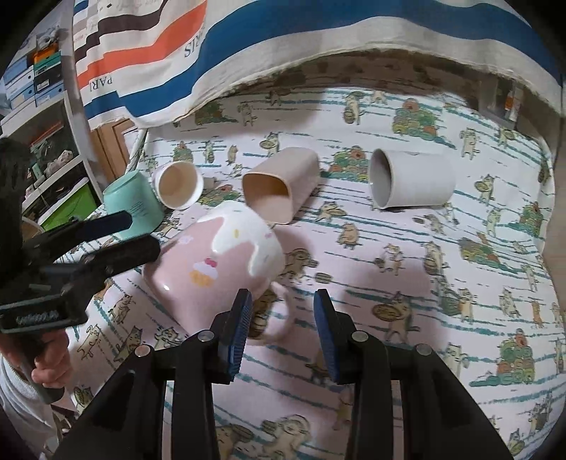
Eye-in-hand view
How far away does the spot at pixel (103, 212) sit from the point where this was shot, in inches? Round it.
16
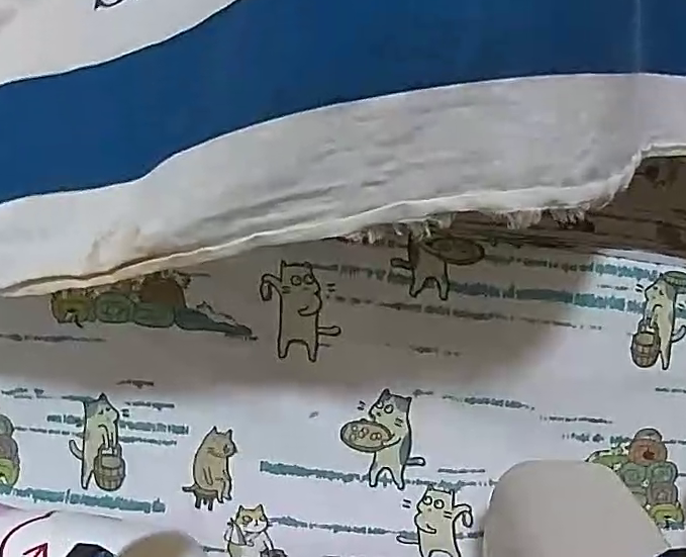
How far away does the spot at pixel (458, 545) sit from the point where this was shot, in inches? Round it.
11
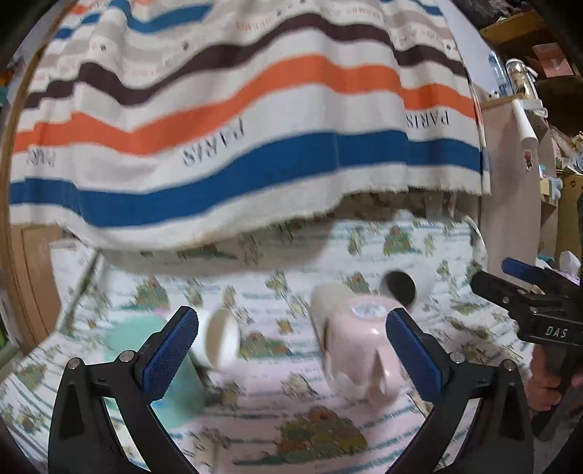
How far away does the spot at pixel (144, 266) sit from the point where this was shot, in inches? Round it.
14
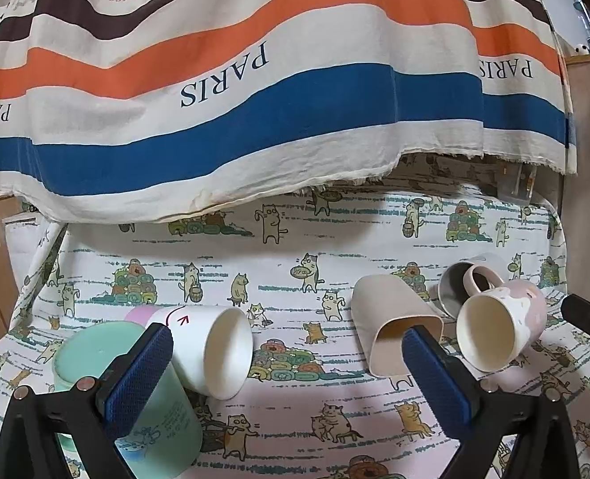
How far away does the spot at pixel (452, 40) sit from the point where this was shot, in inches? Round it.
9
